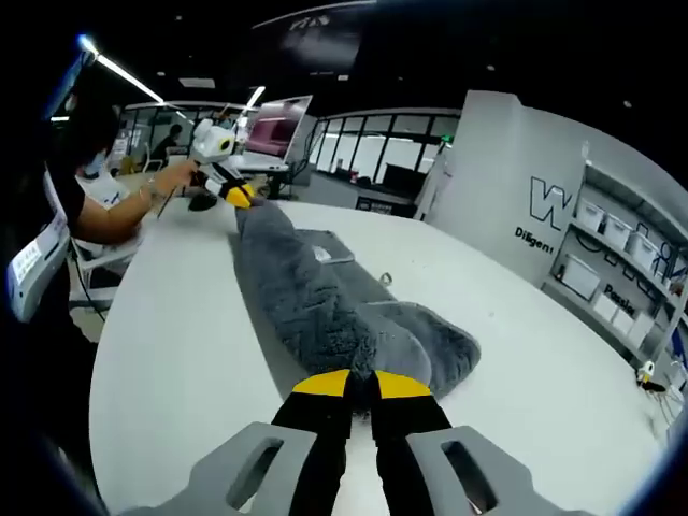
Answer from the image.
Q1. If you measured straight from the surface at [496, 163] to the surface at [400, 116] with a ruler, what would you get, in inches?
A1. ~102.2 in

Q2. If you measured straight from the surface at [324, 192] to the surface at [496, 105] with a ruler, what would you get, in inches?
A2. ~100.8 in

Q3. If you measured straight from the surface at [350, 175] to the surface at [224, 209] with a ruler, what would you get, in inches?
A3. ~84.5 in

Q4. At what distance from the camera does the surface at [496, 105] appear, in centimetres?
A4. About 187.3 cm.

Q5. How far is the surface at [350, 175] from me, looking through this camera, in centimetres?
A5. It's 246.6 cm away.

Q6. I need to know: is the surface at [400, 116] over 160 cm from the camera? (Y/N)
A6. Y

